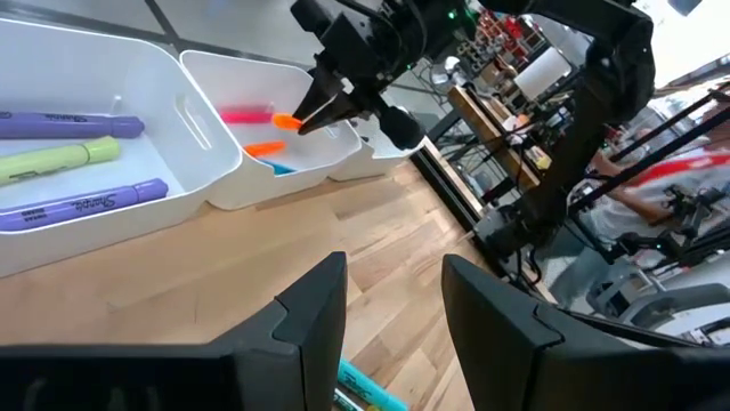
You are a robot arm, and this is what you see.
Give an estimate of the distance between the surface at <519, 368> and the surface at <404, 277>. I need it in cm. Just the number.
43.9
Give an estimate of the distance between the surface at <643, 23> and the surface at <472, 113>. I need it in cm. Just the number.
126.3
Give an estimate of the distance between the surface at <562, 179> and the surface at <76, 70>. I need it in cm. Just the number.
62.9
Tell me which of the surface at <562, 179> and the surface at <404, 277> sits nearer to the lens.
surface at <404, 277>
